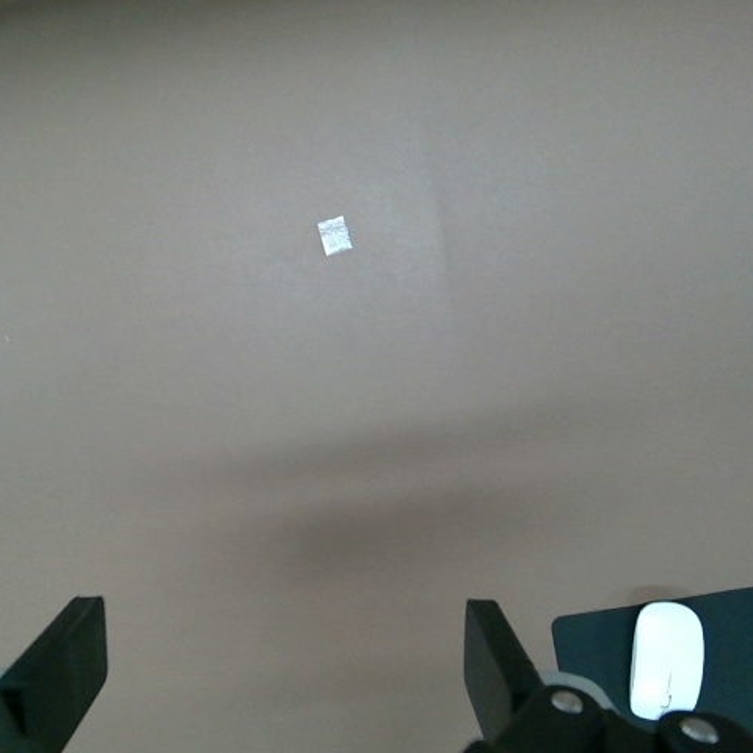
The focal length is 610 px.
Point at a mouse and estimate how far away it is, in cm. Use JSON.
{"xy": [665, 658], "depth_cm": 53.1}
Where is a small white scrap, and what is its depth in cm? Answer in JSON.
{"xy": [333, 236], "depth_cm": 53.4}
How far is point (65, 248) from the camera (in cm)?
55.6
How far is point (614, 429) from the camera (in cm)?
53.3
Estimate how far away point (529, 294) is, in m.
0.53
